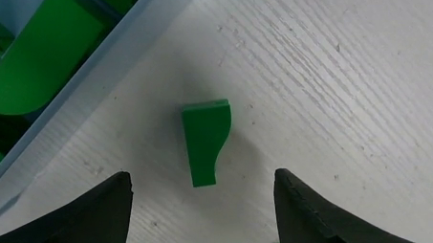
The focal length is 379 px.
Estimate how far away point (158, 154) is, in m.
0.164
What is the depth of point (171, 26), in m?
0.152
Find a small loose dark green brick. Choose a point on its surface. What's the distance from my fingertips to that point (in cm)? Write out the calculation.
Where the fingertips would meet: at (202, 179), depth ≈ 14.9 cm
Small loose dark green brick: at (206, 142), depth ≈ 14.8 cm
Forward = object depth - fingertip depth = 14.8 - 14.9 = -0.1 cm
Right of the fingertips ≈ 0.2 cm
Down from the fingertips ≈ -1.5 cm
Total distance = sqrt(forward^2 + right^2 + down^2) = sqrt((-0.1)^2 + 0.2^2 + (-1.5)^2) = 1.5 cm
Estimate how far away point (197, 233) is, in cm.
17.3
